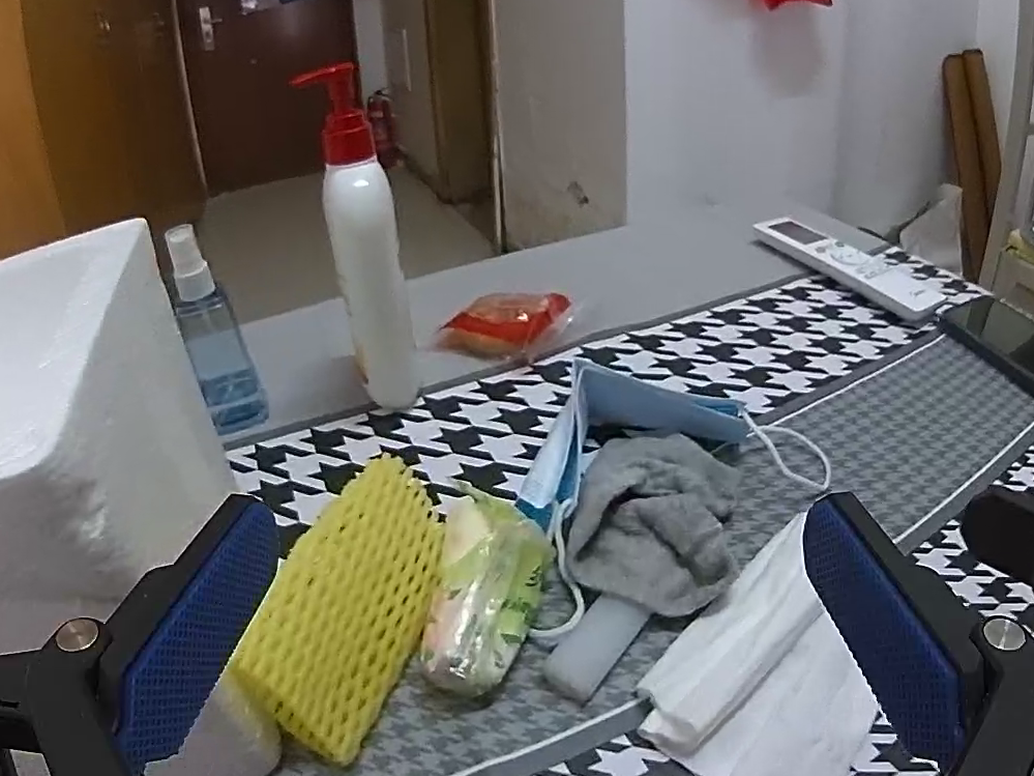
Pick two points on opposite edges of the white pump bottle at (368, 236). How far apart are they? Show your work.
Actual size ≈ 3.6 cm
Edge pixels: (331, 245), (396, 230)
Apparent size = sqrt((396 - 331)^2 + (245 - 230)^2) = 67 px
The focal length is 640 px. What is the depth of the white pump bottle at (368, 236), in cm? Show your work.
Depth = focal length * actual size / apparent size = 640 * 3.6 / 67 = 34.4 cm
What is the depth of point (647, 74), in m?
1.37
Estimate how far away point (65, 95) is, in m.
1.13
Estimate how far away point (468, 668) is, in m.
0.20
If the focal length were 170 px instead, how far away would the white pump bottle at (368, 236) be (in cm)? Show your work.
Depth = focal length * actual size / apparent size = 170 * 3.6 / 67 = 9.1 cm
